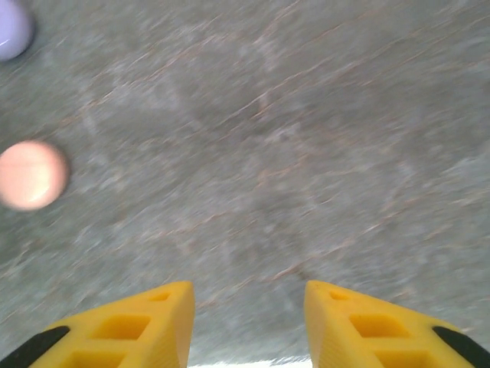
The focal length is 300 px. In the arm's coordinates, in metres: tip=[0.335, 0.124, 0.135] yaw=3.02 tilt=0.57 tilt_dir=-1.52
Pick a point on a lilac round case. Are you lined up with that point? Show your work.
Lilac round case: pixel (16, 18)
Going straight down, the gripper lands at: (267, 249)
Error right in the picture ≈ -0.189 m
Error up in the picture ≈ 0.171 m
Picture right, in the arm's axes = (cos(yaw), sin(yaw)) = (cos(3.02), sin(3.02)) = (-0.993, 0.121)
Picture up, in the arm's axes = (-sin(yaw), cos(yaw)) = (-0.121, -0.993)
Move = error right · picture right + error up · picture up = -0.189 · (-0.993, 0.121) + 0.171 · (-0.121, -0.993) = (0.167, -0.193) m
New position = tip + move = (0.335, 0.124) + (0.167, -0.193) = (0.502, -0.069) m
Length of the move = √(0.167² + (-0.193)²) = 0.255 m
Lined up (within 0.02 m)? 0.255 ≥ 0.02, so no
